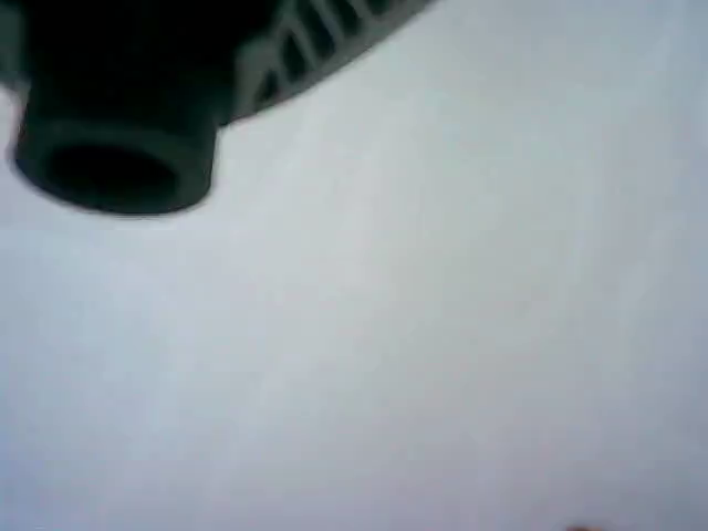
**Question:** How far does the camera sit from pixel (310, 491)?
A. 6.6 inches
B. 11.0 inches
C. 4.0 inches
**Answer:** B.

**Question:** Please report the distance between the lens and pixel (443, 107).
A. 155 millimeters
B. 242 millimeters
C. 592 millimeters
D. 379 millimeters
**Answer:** B.

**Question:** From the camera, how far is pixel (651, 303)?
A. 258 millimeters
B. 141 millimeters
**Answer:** A.

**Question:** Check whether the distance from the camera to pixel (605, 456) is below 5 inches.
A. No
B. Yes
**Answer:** A.

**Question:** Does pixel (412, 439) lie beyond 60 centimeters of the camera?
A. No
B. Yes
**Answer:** A.

